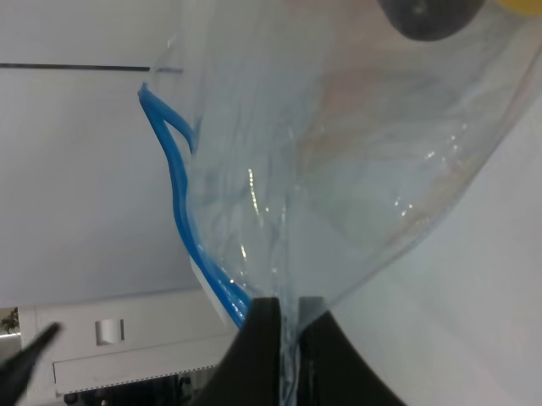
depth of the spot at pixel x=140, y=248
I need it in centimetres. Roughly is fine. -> It's about 100 cm away.
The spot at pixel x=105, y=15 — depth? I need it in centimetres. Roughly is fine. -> Estimated at 77 cm.
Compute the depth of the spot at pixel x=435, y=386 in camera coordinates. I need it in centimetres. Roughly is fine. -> 28 cm from the camera.
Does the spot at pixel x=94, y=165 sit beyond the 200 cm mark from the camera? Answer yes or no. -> No.
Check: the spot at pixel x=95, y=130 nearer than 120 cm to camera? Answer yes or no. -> Yes.
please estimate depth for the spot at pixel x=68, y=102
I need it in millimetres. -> Looks like 838 mm.
